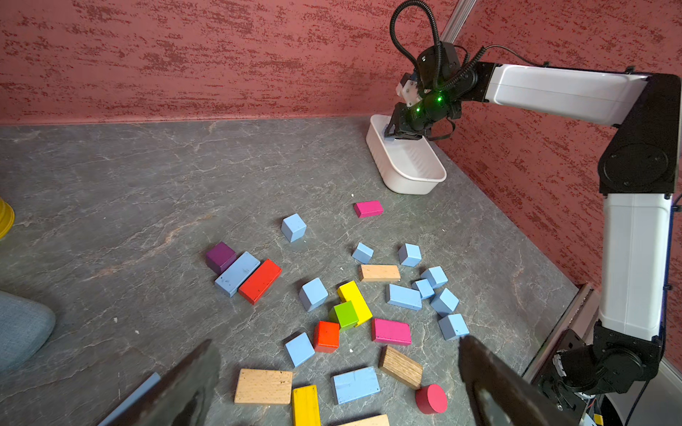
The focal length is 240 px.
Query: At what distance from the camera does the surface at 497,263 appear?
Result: Around 57.5 centimetres.
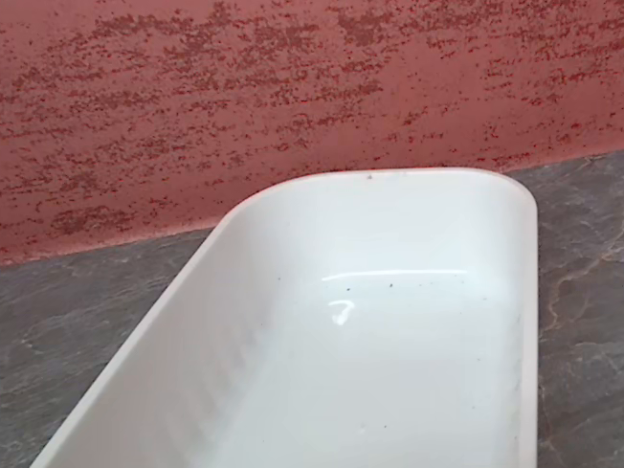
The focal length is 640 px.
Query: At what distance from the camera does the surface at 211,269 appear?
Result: Around 34.1 centimetres.
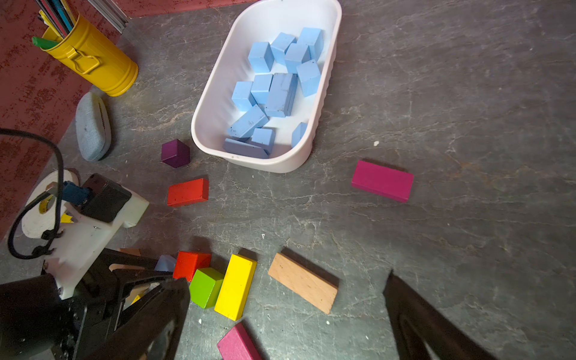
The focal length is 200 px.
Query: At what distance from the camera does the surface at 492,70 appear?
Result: Around 24.7 centimetres.
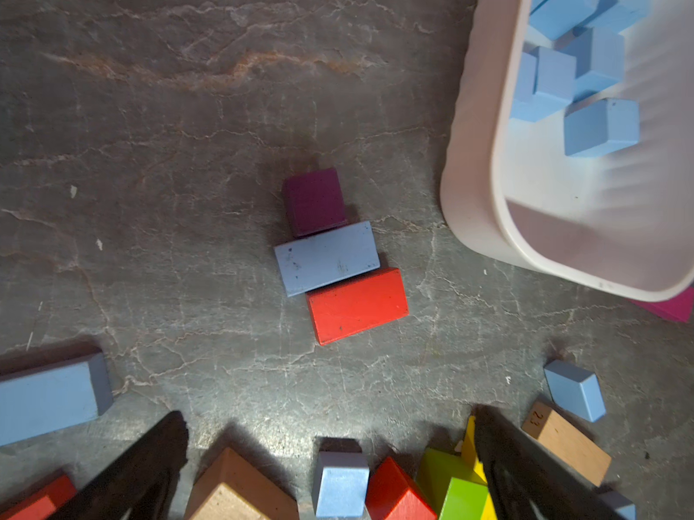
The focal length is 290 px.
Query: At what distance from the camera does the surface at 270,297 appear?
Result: Around 17.9 centimetres.
